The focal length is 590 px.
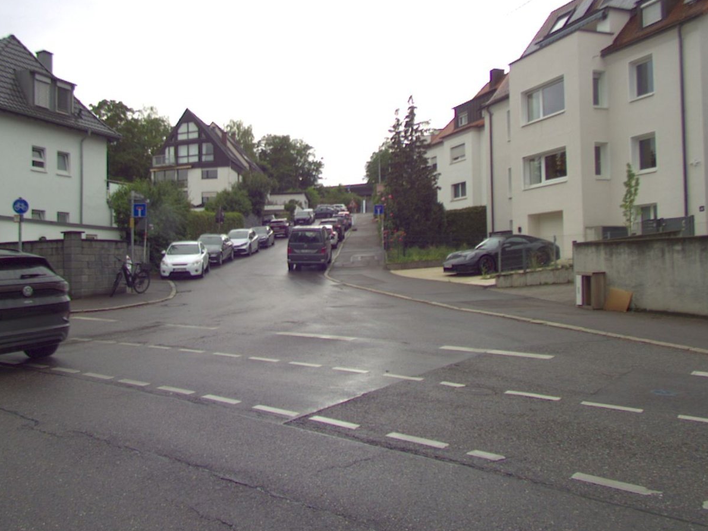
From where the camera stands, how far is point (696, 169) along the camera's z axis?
76.5ft

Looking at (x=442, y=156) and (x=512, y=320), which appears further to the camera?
(x=442, y=156)

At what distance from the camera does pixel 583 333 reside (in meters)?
10.2

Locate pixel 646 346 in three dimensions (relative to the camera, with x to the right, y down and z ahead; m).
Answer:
(3.98, 1.08, 8.86)

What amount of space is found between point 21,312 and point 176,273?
17.6m

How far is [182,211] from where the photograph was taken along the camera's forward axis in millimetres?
28126

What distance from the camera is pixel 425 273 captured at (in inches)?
991

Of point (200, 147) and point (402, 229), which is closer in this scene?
point (402, 229)

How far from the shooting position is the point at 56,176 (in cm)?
2658

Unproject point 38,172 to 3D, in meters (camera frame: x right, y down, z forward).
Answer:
(-14.57, -4.18, 25.70)

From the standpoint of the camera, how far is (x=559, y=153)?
1092 inches

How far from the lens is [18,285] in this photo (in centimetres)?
626

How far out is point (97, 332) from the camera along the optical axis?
7036 mm

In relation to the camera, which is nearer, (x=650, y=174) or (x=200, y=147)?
(x=650, y=174)

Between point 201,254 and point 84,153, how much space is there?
9.29 metres

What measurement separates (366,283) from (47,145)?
53.9 ft

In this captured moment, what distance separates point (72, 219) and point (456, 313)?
21589 mm

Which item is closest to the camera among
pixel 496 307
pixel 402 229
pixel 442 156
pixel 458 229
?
pixel 496 307

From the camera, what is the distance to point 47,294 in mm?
6556

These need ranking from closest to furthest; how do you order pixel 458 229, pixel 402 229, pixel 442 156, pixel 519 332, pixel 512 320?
pixel 519 332 → pixel 512 320 → pixel 402 229 → pixel 458 229 → pixel 442 156

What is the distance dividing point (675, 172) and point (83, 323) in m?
23.3

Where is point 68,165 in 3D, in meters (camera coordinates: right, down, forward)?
(-14.01, -4.74, 27.38)

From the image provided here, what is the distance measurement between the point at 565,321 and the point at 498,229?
900 inches
